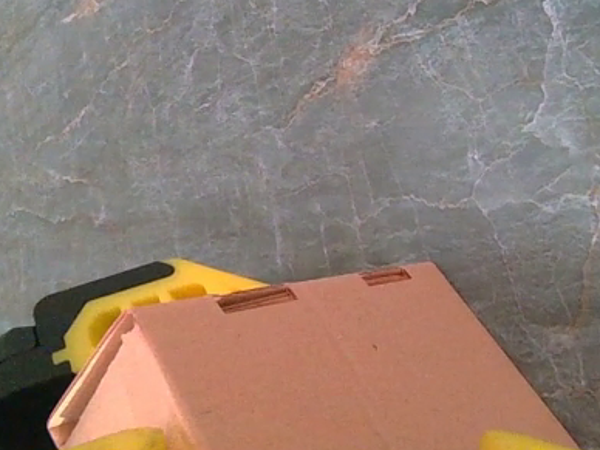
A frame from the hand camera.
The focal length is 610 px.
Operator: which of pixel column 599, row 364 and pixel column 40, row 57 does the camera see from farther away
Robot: pixel column 40, row 57
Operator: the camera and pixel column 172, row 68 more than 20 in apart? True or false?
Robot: false
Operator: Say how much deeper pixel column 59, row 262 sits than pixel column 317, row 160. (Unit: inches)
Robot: 4.7 in
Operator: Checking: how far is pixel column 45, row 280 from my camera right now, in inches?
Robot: 13.0 in
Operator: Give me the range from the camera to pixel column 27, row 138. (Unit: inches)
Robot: 13.3 in
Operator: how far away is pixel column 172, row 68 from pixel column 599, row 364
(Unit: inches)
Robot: 7.6 in
